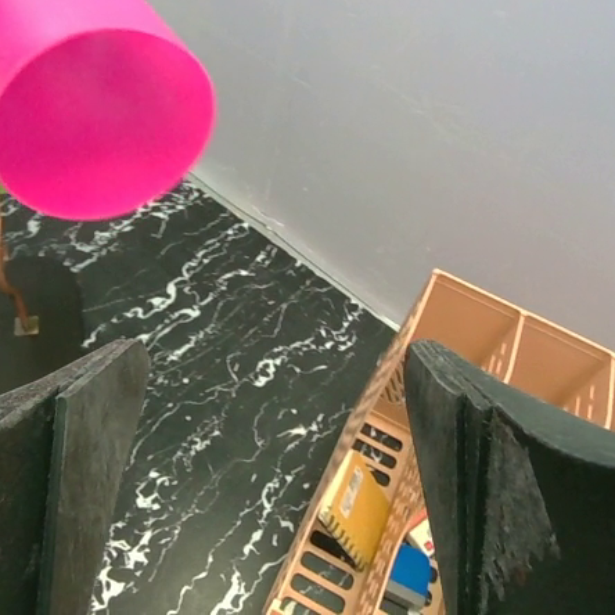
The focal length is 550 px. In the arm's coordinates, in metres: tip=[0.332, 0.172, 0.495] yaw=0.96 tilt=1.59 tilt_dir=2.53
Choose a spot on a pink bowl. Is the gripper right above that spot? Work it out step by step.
Pink bowl: at (78, 89)
Going straight down, the gripper lands: below the picture
Gap right in the picture ≈ -0.074 m
Gap up in the picture ≈ 0.103 m
Picture right, in the arm's axes = (cos(yaw), sin(yaw)) = (cos(0.96), sin(0.96)) = (0.574, 0.819)
Picture up, in the arm's axes = (-sin(yaw), cos(yaw)) = (-0.819, 0.574)
Move = gap right · picture right + gap up · picture up = -0.074 · (0.574, 0.819) + 0.103 · (-0.819, 0.574) = (-0.127, -0.001) m
Goal = tip + move = (0.332, 0.172) + (-0.127, -0.001) = (0.205, 0.171) m
Distance to move = √((-0.127)² + (-0.001)²) = 0.127 m
Lined up (within 0.02 m)? 0.127 ≥ 0.02, so no
